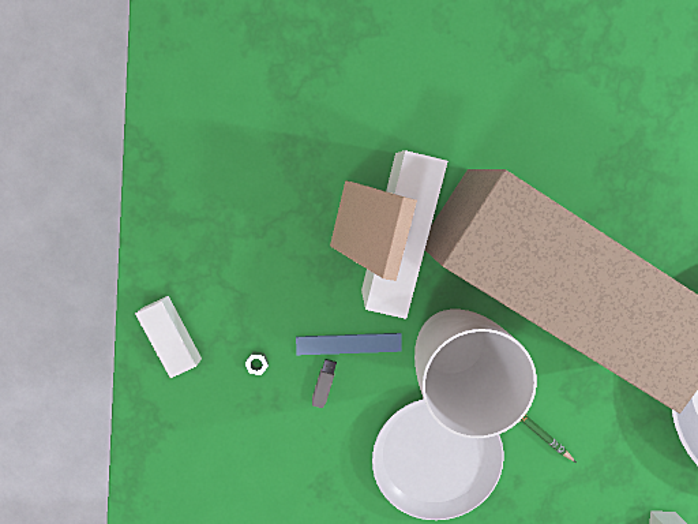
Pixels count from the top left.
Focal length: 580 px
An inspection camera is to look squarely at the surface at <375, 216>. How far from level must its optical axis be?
20°.
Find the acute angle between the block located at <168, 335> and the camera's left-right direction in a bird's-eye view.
65°.
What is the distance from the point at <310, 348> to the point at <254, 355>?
5.4 cm.
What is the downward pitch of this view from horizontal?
81°.
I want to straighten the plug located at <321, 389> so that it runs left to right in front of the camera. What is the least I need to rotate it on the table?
74°.
